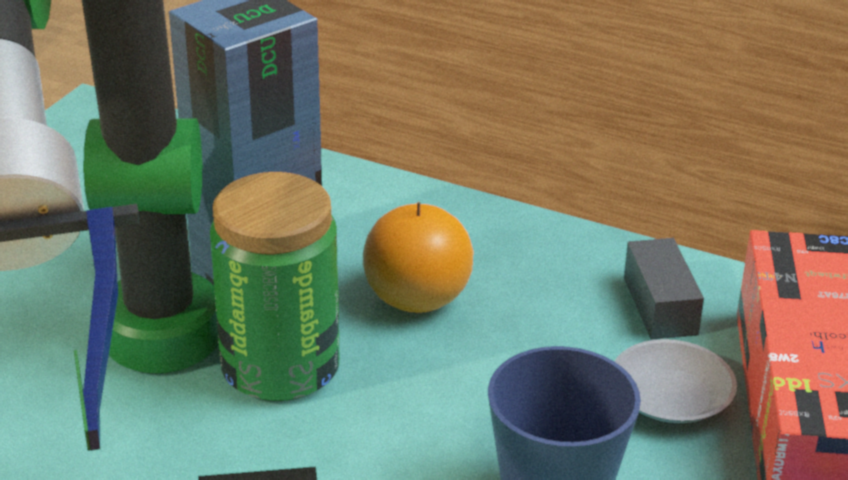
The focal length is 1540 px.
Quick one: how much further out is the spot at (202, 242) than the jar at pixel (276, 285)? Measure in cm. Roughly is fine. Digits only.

14

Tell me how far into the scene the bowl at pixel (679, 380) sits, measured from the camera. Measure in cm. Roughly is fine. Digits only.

98

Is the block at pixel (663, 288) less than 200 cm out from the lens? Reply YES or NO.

YES.

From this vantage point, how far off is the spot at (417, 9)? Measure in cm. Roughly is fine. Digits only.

152

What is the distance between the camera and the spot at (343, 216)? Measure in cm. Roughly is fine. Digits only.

114

